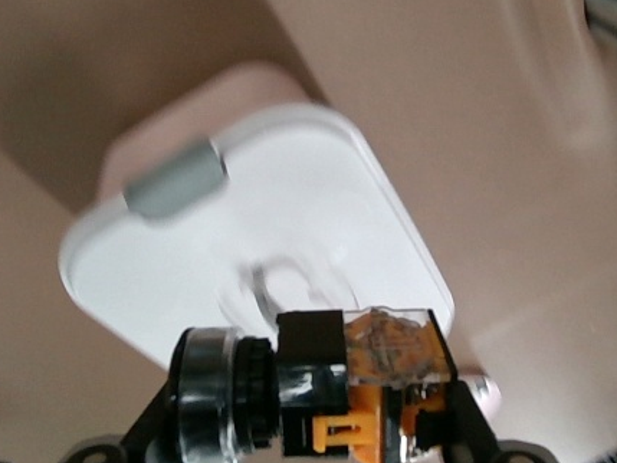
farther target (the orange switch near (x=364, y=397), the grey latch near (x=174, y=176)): The grey latch.
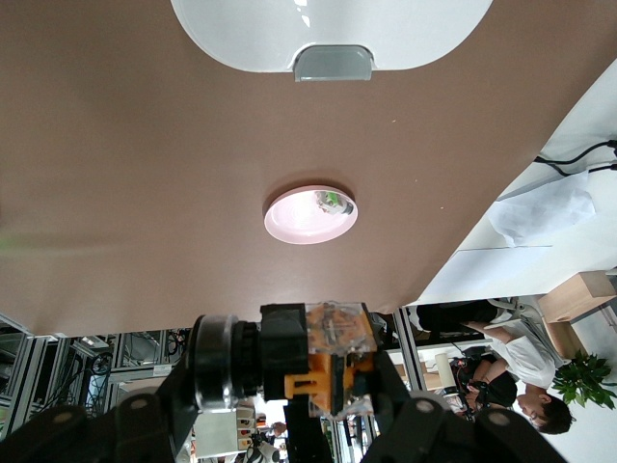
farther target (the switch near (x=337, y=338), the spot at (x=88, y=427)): The switch near (x=337, y=338).
